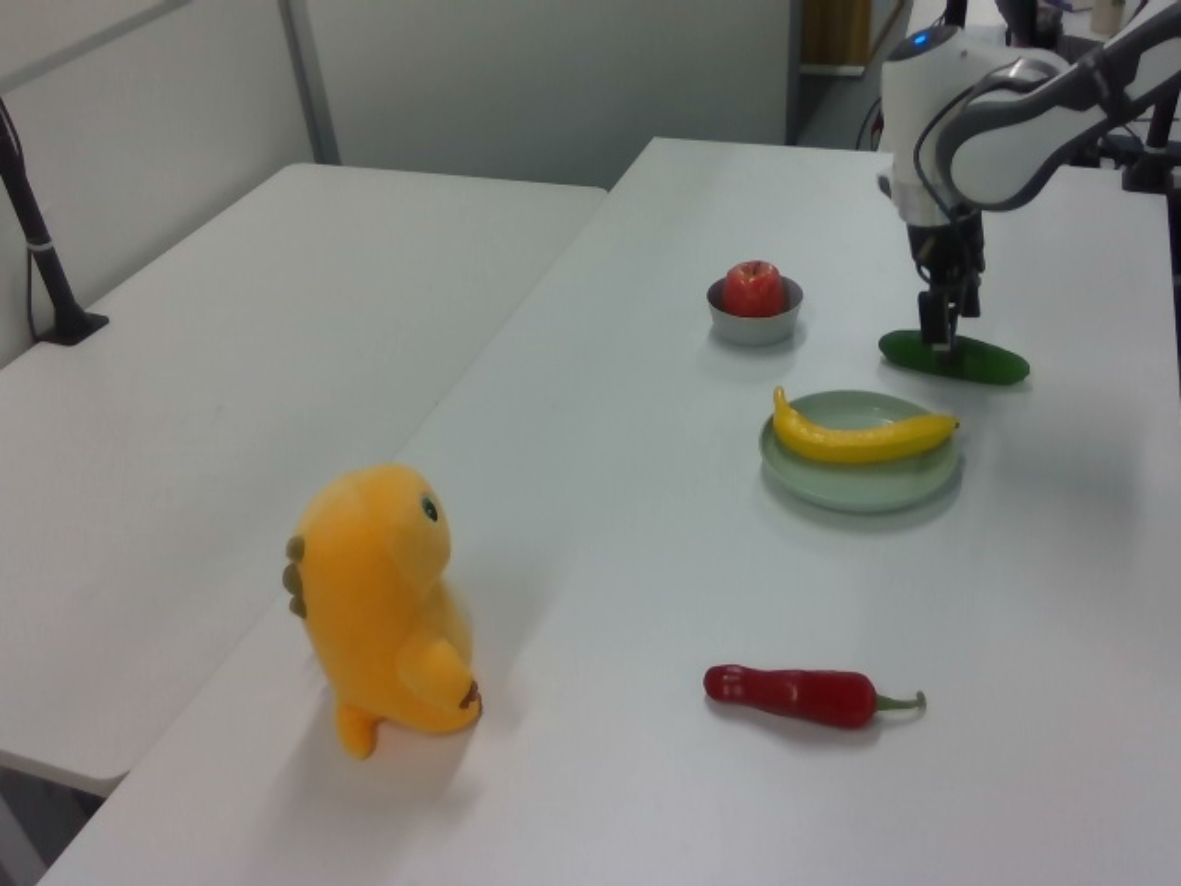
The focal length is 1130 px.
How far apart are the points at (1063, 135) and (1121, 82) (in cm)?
6.0
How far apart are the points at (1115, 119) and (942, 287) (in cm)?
28.1
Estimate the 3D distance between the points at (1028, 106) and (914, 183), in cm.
18.2
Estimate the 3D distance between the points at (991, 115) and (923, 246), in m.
0.217
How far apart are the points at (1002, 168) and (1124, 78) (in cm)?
11.6
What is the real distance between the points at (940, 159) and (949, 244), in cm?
15.2
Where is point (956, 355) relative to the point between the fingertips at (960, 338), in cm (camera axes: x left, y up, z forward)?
1.8, -2.2, -4.4
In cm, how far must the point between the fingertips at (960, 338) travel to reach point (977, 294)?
5.4
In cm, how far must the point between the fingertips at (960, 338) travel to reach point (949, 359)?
5.8
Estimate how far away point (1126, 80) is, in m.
0.908
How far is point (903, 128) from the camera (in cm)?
109.4
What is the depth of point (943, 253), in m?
1.168
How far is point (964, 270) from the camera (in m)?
1.219
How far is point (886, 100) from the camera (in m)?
1.094
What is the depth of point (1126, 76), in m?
0.906
